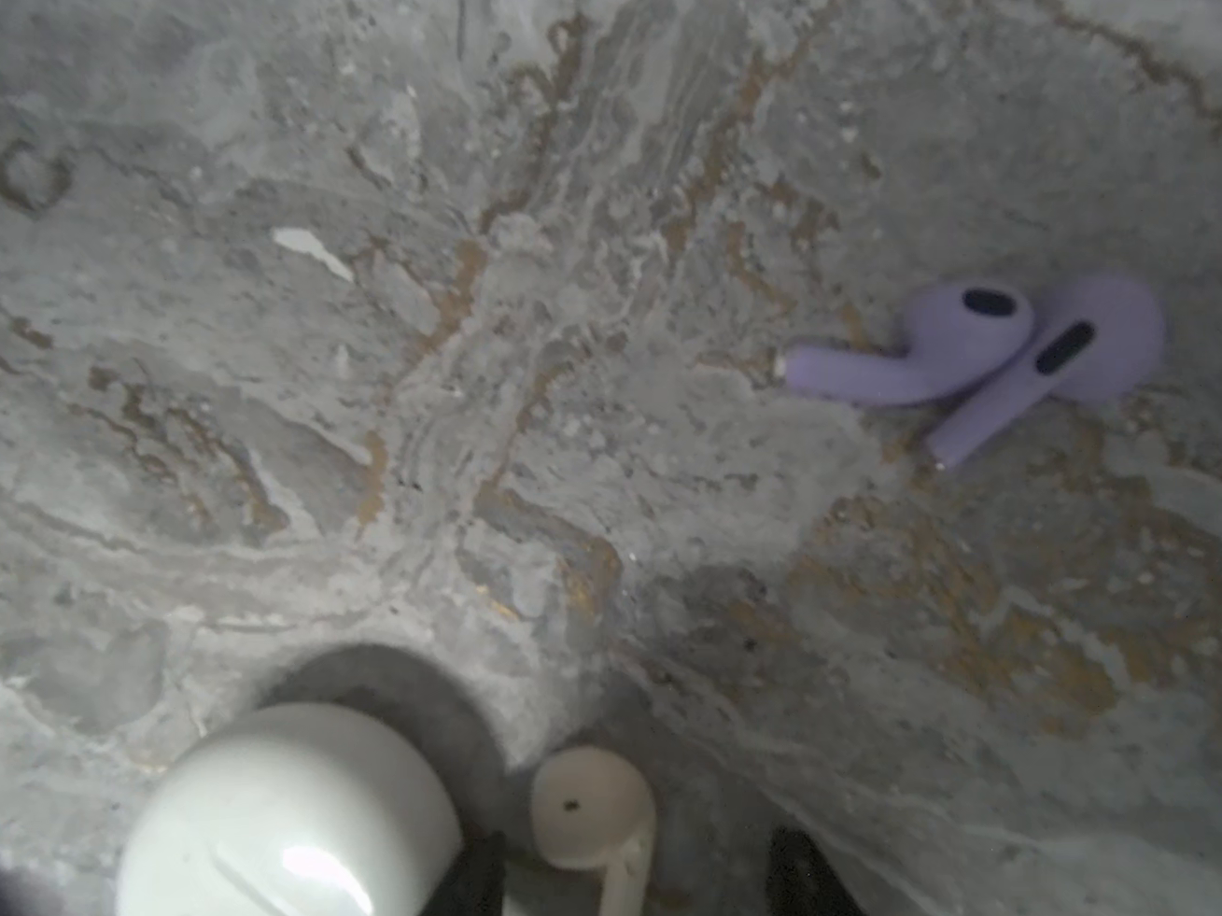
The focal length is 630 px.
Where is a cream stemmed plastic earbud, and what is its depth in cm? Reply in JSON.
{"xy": [589, 793], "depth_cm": 9.4}
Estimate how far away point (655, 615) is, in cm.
9.8
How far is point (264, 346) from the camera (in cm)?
10.2
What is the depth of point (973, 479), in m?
0.093
